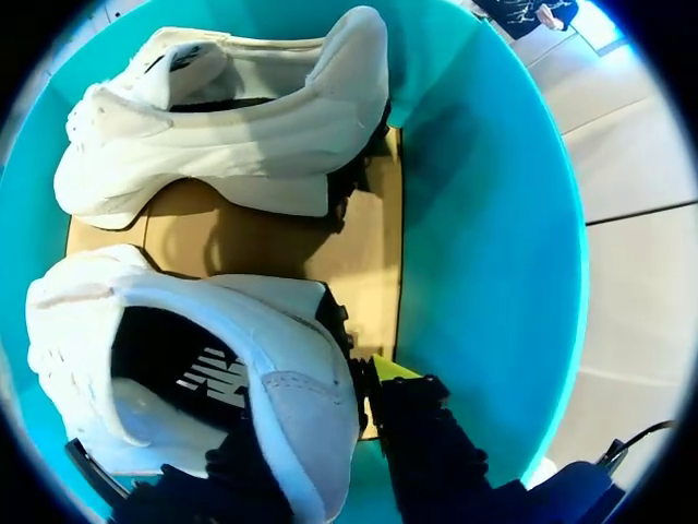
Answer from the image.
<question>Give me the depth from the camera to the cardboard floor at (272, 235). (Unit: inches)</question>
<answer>The distance between the lens and the cardboard floor at (272, 235) is 6.1 inches.</answer>
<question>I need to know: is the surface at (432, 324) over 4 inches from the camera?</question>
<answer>yes</answer>
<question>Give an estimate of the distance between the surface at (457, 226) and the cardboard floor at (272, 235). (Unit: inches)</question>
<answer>The distance from the surface at (457, 226) to the cardboard floor at (272, 235) is 4.7 inches.</answer>
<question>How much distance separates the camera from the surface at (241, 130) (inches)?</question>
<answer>The surface at (241, 130) appears at a camera distance of 2.9 inches.</answer>
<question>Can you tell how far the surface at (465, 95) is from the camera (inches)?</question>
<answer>Relative to the camera, the surface at (465, 95) sits at a depth of 3.7 inches.</answer>
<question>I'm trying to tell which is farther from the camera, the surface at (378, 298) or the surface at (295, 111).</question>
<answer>As for the surface at (378, 298) and the surface at (295, 111), the farther away is the surface at (378, 298).</answer>
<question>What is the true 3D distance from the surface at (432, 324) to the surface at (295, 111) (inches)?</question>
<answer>The surface at (432, 324) and the surface at (295, 111) sit about 5.1 inches from each other.</answer>
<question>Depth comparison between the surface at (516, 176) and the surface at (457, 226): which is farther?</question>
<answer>In terms of distance to the camera, between the surface at (516, 176) and the surface at (457, 226) the larger belongs to the surface at (457, 226).</answer>
